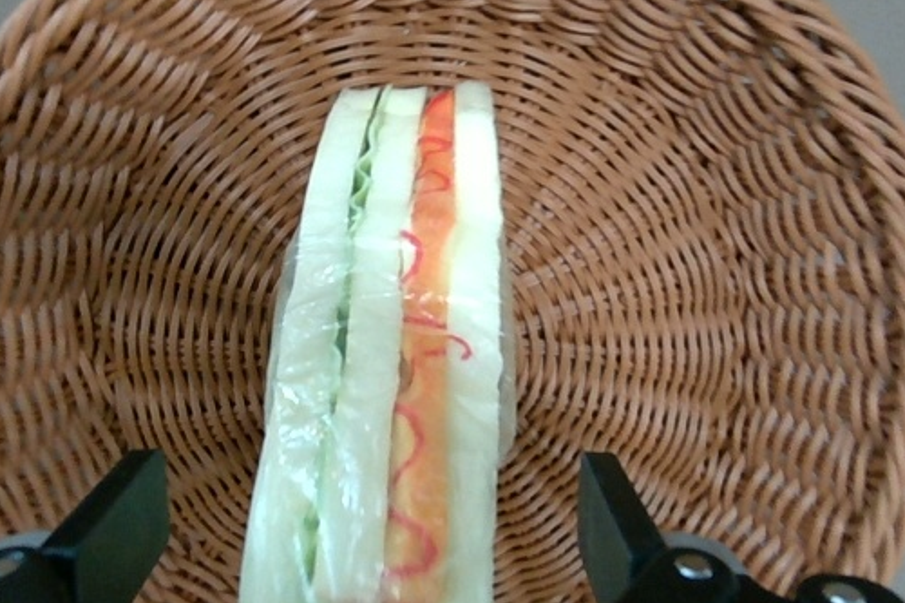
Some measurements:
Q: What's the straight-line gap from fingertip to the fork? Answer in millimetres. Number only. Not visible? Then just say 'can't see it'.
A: can't see it
Q: plastic-wrapped triangular white-bread sandwich visible? (Y/N)
A: Y
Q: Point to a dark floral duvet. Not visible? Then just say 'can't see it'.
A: can't see it
